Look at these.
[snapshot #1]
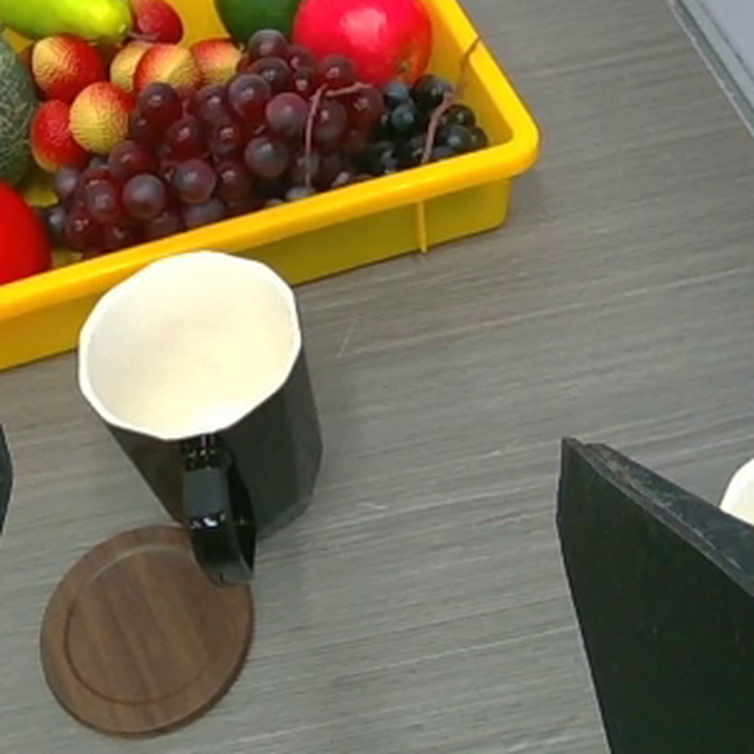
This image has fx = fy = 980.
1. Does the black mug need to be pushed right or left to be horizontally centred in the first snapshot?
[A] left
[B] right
B
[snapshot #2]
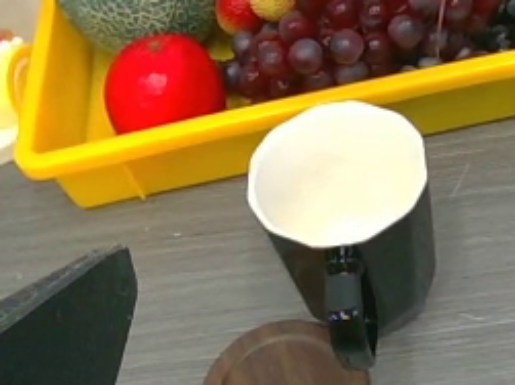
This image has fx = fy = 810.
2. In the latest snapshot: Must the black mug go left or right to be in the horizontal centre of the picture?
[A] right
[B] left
B
